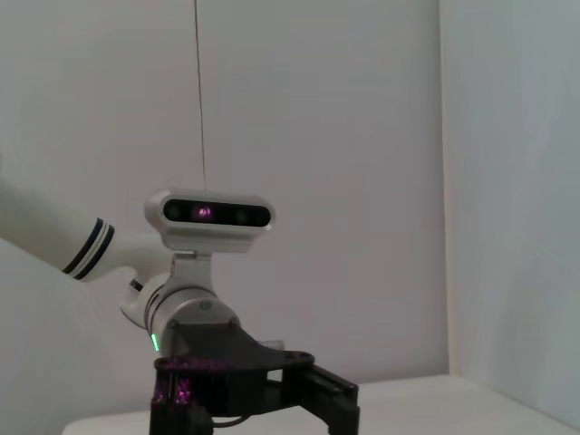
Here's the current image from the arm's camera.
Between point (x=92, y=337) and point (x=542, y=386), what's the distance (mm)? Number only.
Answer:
658
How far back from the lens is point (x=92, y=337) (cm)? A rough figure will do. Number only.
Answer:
78
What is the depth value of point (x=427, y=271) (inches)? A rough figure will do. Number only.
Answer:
39
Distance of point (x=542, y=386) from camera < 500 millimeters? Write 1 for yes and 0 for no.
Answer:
0
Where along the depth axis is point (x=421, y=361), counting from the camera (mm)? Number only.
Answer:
955
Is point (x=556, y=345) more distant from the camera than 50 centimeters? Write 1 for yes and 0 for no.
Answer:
1
